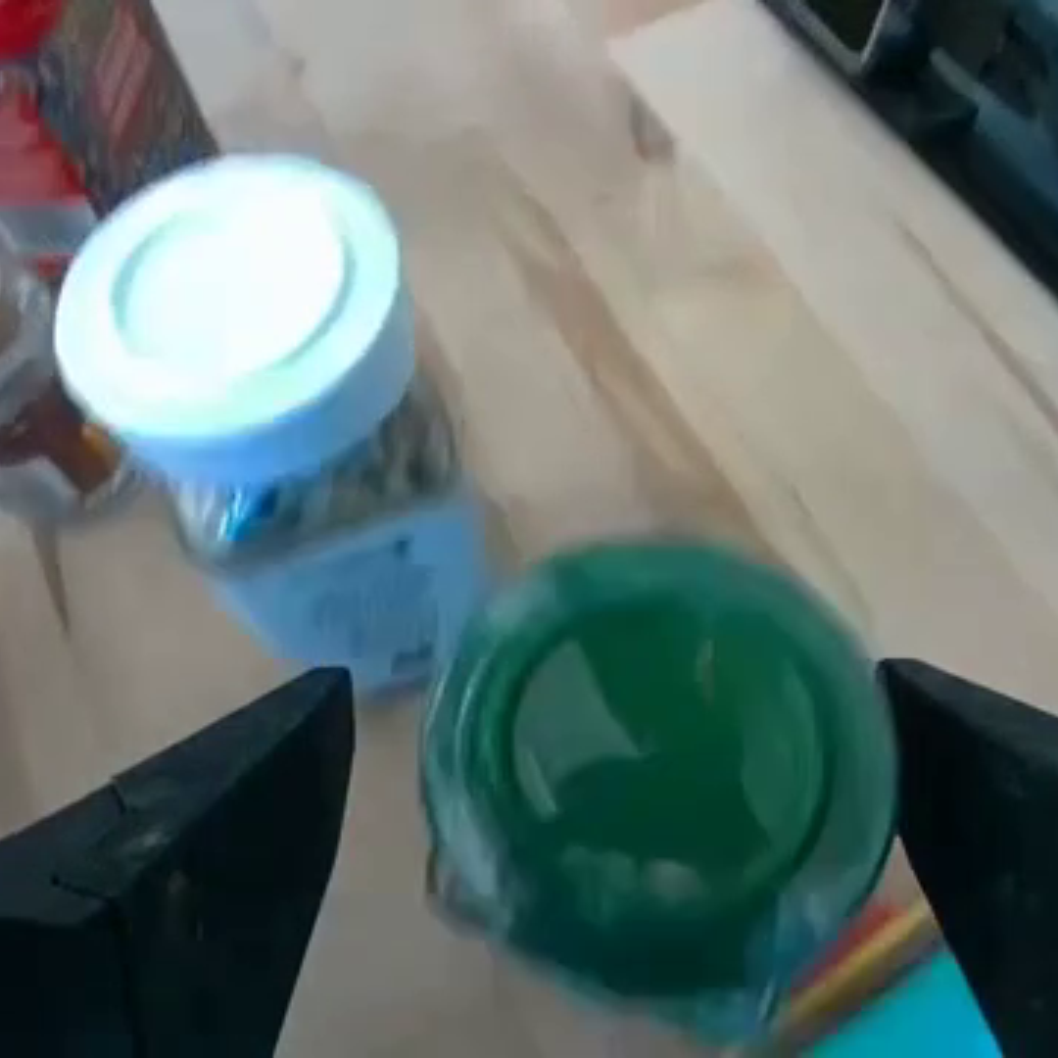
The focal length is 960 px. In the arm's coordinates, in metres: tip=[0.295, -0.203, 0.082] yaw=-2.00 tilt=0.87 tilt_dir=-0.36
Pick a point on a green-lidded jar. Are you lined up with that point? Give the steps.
Green-lidded jar: pixel (653, 747)
Spot straight below the gripper: (603, 703)
Error right in the image ≈ 0.004 m
Error up in the image ≈ -0.011 m
Image right, in the arm's axes = (cos(yaw), sin(yaw)) = (cos(-2.00), sin(-2.00)) = (-0.416, -0.909)
Image up, in the arm's axes = (-sin(yaw), cos(yaw)) = (0.909, -0.416)
Move = error right × image right + error up × image up = 0.004 × (-0.416, -0.909) + (-0.011) × (0.909, -0.416) = (-0.012, 0.001) m
Goal = tip + move = (0.295, -0.203) + (-0.012, 0.001) = (0.283, -0.202) m
Distance to move = √((-0.012)² + 0.001²) = 0.012 m
Lined up (within 0.02 m)? 0.012 < 0.02, so yes
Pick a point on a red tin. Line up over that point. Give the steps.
Red tin: pixel (10, 72)
Spot straight below the gripper: (603, 703)
Error right in the image ≈ -0.119 m
Error up in the image ≈ 0.147 m
Image right, in the arm's axes = (cos(yaw), sin(yaw)) = (cos(-2.00), sin(-2.00)) = (-0.416, -0.909)
Image up, in the arm's axes = (-sin(yaw), cos(yaw)) = (0.909, -0.416)
Move = error right × image right + error up × image up = -0.119 × (-0.416, -0.909) + 0.147 × (0.909, -0.416) = (0.183, 0.047) m
Goal = tip + move = (0.295, -0.203) + (0.183, 0.047) = (0.478, -0.156) m
Distance to move = √(0.183² + 0.047²) = 0.189 m
Already lined up (within 0.02 m)? 0.189 ≥ 0.02, so no
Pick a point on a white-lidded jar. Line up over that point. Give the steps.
White-lidded jar: pixel (251, 351)
Spot straight below the gripper: (603, 703)
Error right in the image ≈ -0.041 m
Error up in the image ≈ 0.039 m
Image right, in the arm's axes = (cos(yaw), sin(yaw)) = (cos(-2.00), sin(-2.00)) = (-0.416, -0.909)
Image up, in the arm's axes = (-sin(yaw), cos(yaw)) = (0.909, -0.416)
Move = error right × image right + error up × image up = -0.041 × (-0.416, -0.909) + 0.039 × (0.909, -0.416) = (0.053, 0.021) m
Goal = tip + move = (0.295, -0.203) + (0.053, 0.021) = (0.348, -0.182) m
Distance to move = √(0.053² + 0.021²) = 0.057 m
Already lined up (within 0.02 m)? 0.057 ≥ 0.02, so no
